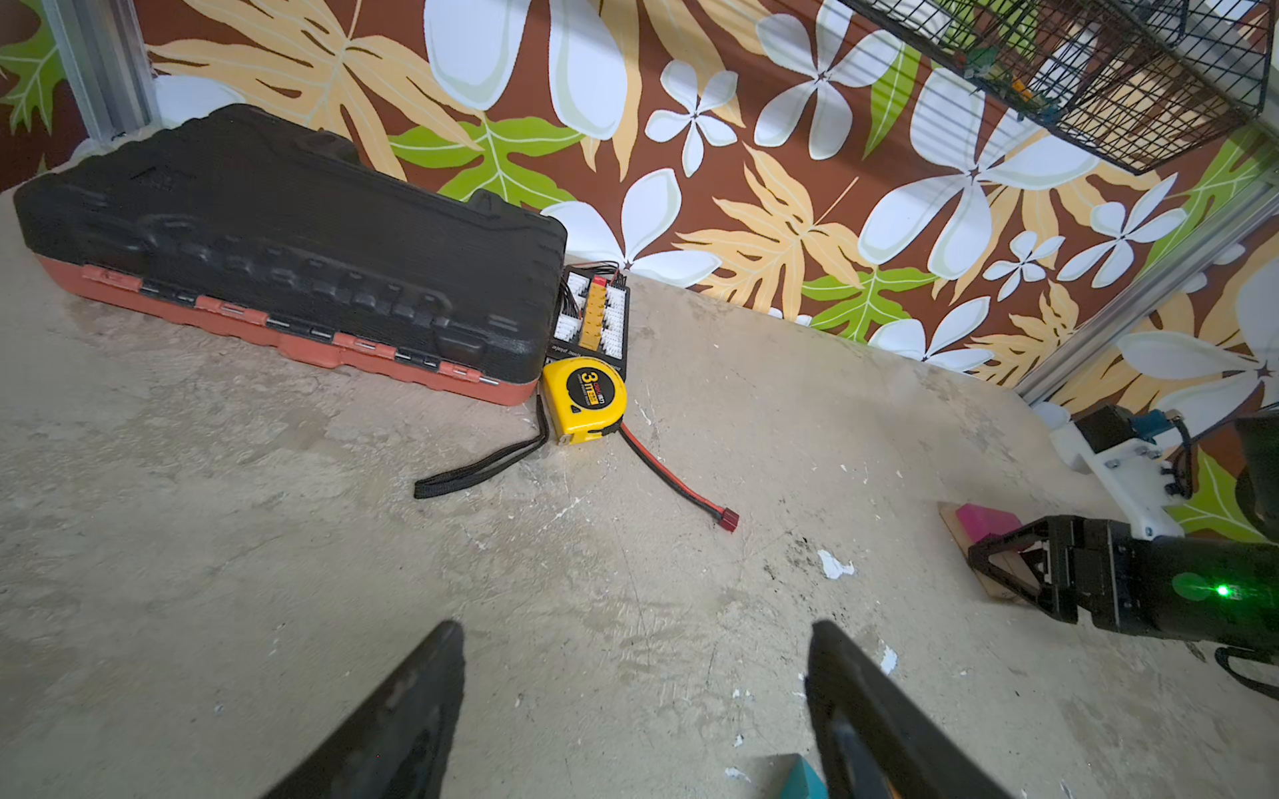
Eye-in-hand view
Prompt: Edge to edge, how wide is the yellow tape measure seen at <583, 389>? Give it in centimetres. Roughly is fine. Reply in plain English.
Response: That'd be about 6 cm.

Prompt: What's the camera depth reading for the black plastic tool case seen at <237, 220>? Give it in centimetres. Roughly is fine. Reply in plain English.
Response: I'd estimate 25 cm.

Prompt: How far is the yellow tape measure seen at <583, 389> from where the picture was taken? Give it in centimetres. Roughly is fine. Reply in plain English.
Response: About 31 cm.

